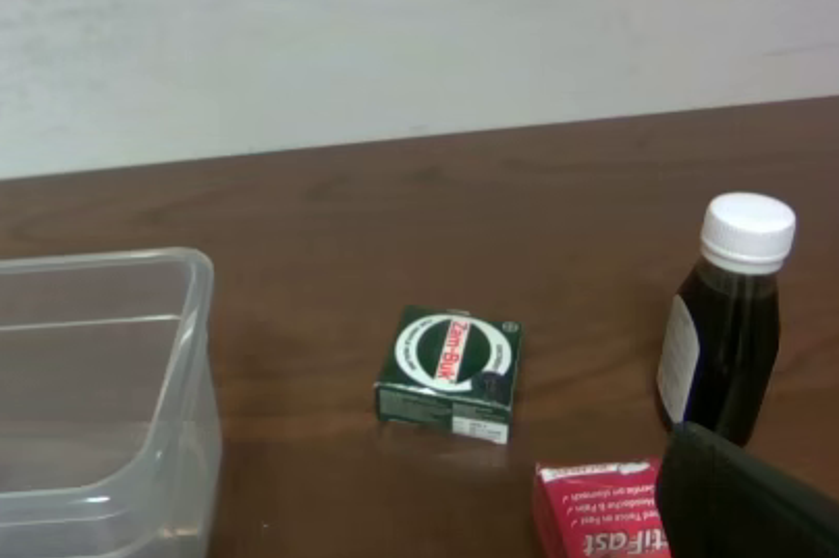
d(the small green box seen at [451, 364], the white cap seen at [748, 233]) = 5.4in
required jaw opening for the small green box seen at [451, 364] = 2.3in
the white cap seen at [748, 233] or the small green box seen at [451, 364] farther away = the small green box
